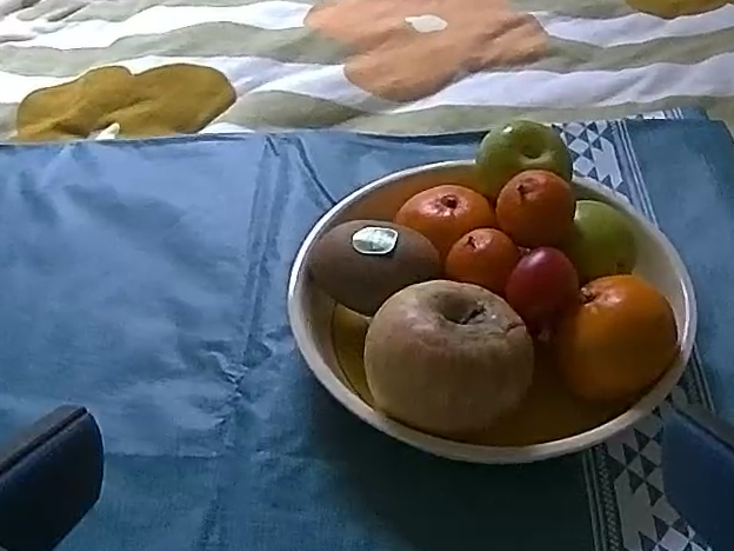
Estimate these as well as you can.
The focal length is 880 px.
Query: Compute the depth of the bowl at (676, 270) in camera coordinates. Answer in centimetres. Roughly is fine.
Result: About 43 centimetres
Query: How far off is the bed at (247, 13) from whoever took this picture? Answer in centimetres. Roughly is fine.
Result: About 107 centimetres
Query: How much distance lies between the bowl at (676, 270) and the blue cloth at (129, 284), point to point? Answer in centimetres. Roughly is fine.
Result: About 29 centimetres
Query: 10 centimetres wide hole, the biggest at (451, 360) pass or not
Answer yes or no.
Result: Yes
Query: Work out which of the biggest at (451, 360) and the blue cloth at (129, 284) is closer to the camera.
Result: The biggest
